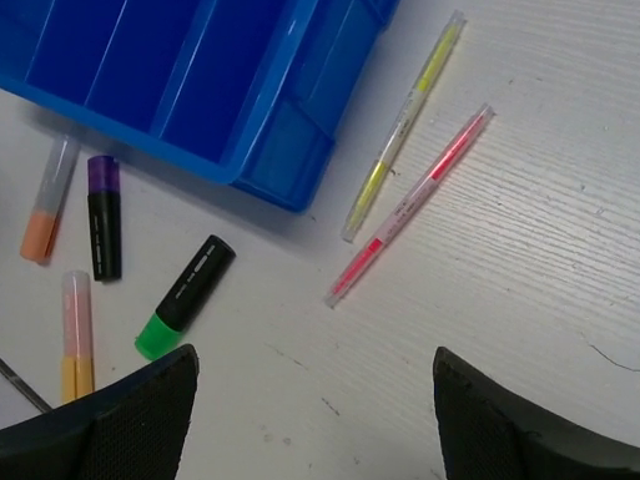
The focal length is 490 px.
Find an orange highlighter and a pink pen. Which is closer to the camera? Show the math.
Orange highlighter: pixel (77, 333), depth ≈ 40.6 cm
Pink pen: pixel (457, 148), depth ≈ 28.6 cm
Depths: 28.6 < 40.6
Answer: pink pen
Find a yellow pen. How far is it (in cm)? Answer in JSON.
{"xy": [429, 71], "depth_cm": 29.8}
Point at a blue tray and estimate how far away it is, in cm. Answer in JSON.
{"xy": [227, 86], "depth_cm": 33.9}
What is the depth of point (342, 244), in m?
0.320
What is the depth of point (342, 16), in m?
0.269
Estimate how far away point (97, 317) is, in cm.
41.4
